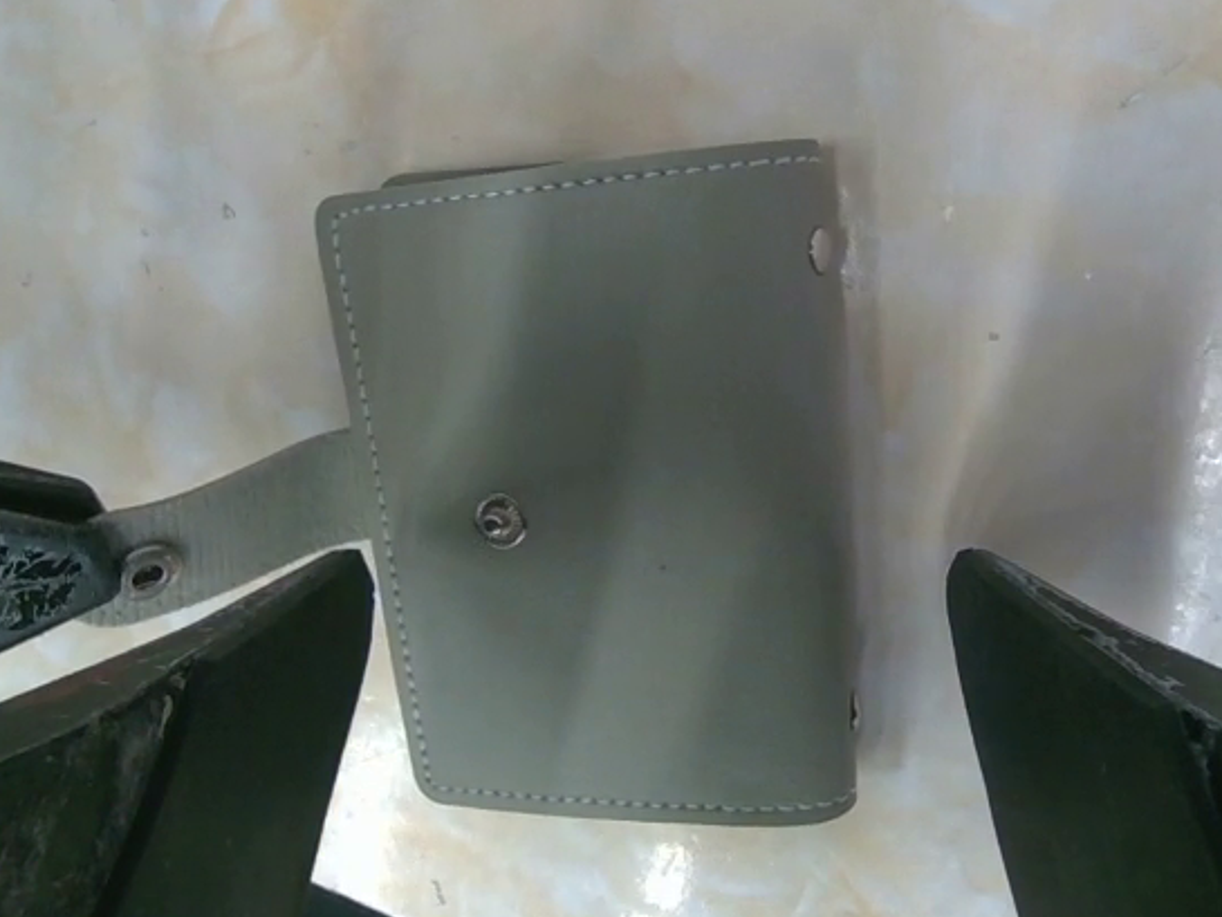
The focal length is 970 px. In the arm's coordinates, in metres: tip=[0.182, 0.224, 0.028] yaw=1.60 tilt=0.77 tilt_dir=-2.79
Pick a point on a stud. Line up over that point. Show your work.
Stud: at (501, 521)
Going straight down, the gripper lands at: (658, 570)
Offset right in the image ~ -0.026 m
Offset up in the image ~ 0.006 m
Image right, in the arm's axes = (cos(yaw), sin(yaw)) = (cos(1.60), sin(1.60)) = (-0.029, 1.000)
Image up, in the arm's axes = (-sin(yaw), cos(yaw)) = (-1.000, -0.029)
Move = offset right * image right + offset up * image up = -0.026 * (-0.029, 1.000) + 0.006 * (-1.000, -0.029) = (-0.005, -0.026) m
Target = tip + move = (0.182, 0.224) + (-0.005, -0.026) = (0.177, 0.198) m
Length of the move = sqrt((-0.005)**2 + (-0.026)**2) = 0.026 m
Lined up before the move (within 0.02 m)? 0.026 >= 0.02, so no
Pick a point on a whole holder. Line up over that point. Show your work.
Whole holder: at (608, 409)
Going straight down, the gripper lands at: (658, 570)
Offset right in the image ~ -0.007 m
Offset up in the image ~ 0.025 m
Image right, in the arm's axes = (cos(yaw), sin(yaw)) = (cos(1.60), sin(1.60)) = (-0.029, 1.000)
Image up, in the arm's axes = (-sin(yaw), cos(yaw)) = (-1.000, -0.029)
Move = offset right * image right + offset up * image up = -0.007 * (-0.029, 1.000) + 0.025 * (-1.000, -0.029) = (-0.025, -0.008) m
Target = tip + move = (0.182, 0.224) + (-0.025, -0.008) = (0.157, 0.216) m
Length of the move = sqrt((-0.025)**2 + (-0.008)**2) = 0.026 m
Lined up before the move (within 0.02 m)? 0.026 >= 0.02, so no
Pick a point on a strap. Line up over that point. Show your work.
Strap: at (261, 510)
Going straight down, the gripper lands at: (658, 570)
Offset right in the image ~ -0.063 m
Offset up in the image ~ 0.008 m
Image right, in the arm's axes = (cos(yaw), sin(yaw)) = (cos(1.60), sin(1.60)) = (-0.029, 1.000)
Image up, in the arm's axes = (-sin(yaw), cos(yaw)) = (-1.000, -0.029)
Move = offset right * image right + offset up * image up = -0.063 * (-0.029, 1.000) + 0.008 * (-1.000, -0.029) = (-0.006, -0.063) m
Target = tip + move = (0.182, 0.224) + (-0.006, -0.063) = (0.176, 0.161) m
Length of the move = sqrt((-0.006)**2 + (-0.063)**2) = 0.063 m
Lined up before the move (within 0.02 m)? 0.063 >= 0.02, so no
